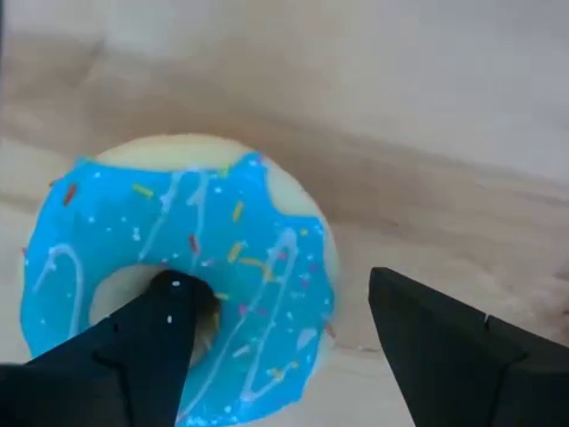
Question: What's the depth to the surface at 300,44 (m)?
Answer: 0.111 m

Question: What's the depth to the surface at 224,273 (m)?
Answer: 0.090 m

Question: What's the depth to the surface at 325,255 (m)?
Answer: 0.097 m

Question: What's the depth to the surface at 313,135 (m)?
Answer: 0.117 m

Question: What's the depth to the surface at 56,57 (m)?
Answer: 0.103 m

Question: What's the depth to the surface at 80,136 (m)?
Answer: 0.109 m

